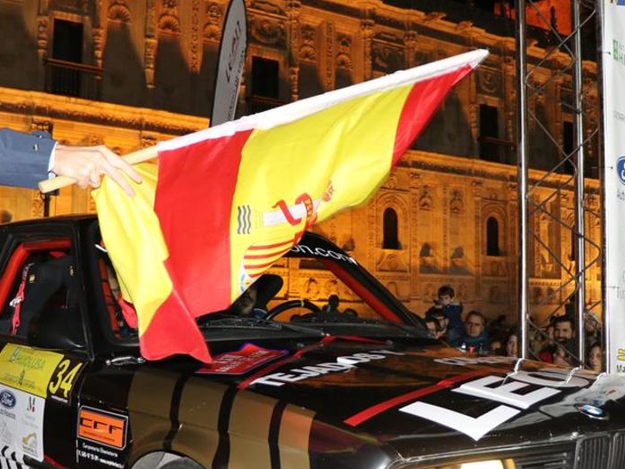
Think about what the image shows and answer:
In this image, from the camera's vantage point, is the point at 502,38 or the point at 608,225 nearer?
the point at 608,225

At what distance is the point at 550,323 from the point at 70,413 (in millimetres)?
8683

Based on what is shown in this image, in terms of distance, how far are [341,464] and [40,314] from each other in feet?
6.49

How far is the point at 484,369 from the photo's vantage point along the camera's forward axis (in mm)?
3119

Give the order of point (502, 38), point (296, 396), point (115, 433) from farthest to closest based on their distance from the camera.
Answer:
point (502, 38), point (115, 433), point (296, 396)

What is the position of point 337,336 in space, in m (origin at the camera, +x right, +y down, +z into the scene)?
(0.11, 0.46, 3.61)

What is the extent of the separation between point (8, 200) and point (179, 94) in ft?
20.8

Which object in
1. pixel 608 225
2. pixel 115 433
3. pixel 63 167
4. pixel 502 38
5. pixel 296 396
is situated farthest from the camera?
pixel 502 38

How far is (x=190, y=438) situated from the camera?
2.70 meters

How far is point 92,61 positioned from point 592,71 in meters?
20.9

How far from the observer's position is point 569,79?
32.6 m

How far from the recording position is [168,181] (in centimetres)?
261

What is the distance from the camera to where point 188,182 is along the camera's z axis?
8.74ft

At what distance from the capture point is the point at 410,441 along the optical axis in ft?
7.62

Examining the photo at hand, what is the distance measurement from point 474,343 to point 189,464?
7865mm

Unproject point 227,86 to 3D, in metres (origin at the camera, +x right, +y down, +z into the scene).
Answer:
(-0.65, -1.13, 6.18)

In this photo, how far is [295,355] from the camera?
314 centimetres

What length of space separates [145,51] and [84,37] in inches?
72.6

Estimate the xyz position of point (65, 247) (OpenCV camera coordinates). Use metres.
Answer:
(-1.22, 0.06, 4.04)

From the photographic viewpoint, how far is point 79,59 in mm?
23651

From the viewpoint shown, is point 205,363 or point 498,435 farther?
point 205,363

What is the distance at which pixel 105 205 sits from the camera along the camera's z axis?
2.48 m
